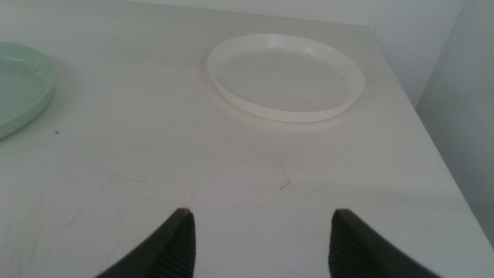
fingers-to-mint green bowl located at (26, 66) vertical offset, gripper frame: 1.0 centimeters up
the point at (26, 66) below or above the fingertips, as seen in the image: above
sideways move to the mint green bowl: 25.7 centimeters to the left
